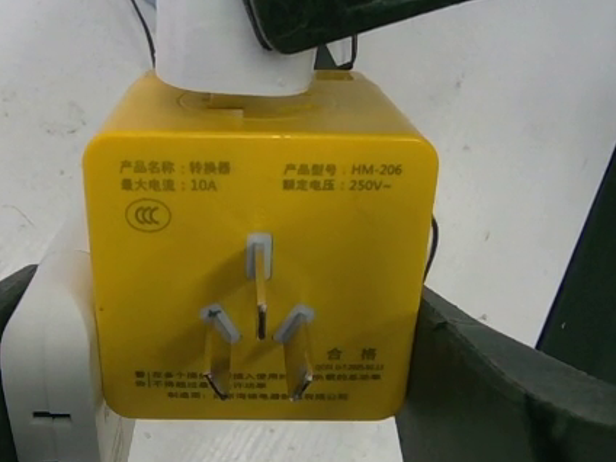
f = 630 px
Of the spot at x=487, y=249 and the spot at x=398, y=289, the one nearer the lens is the spot at x=398, y=289.
The spot at x=238, y=223 lies at a distance from the yellow socket cube at x=262, y=260 of about 0.7 cm.
The z-distance from the camera to the yellow socket cube at x=262, y=260 is 10.3 cm.
Straight-line distance, the spot at x=67, y=432 to the spot at x=398, y=289: 6.6 cm.
